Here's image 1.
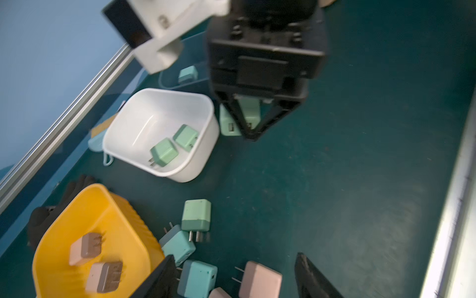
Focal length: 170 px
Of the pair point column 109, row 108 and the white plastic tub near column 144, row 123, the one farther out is point column 109, row 108.
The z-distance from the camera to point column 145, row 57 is one hundred eighteen millimetres.
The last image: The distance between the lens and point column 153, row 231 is two hundred ninety-nine millimetres.
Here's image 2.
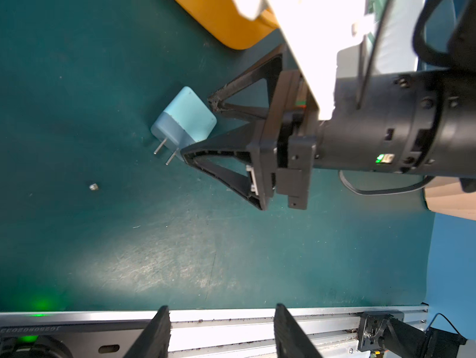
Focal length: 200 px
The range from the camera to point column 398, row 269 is four hundred eighty-three millimetres.
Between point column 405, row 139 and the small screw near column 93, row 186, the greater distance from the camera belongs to the small screw near column 93, row 186.
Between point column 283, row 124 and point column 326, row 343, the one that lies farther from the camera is point column 326, row 343.
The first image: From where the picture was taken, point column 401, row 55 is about two hundred eighty-five millimetres away.
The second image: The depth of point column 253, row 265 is two hundred forty-six millimetres.
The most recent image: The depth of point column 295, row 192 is one hundred twenty-four millimetres.
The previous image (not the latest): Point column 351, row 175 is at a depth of two hundred thirty-eight millimetres.
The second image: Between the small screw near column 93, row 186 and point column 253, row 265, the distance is one hundred ninety millimetres.
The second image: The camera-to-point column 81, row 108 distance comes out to one hundred forty-eight millimetres.
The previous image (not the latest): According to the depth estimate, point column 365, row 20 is three hundred thirty-seven millimetres from the camera.
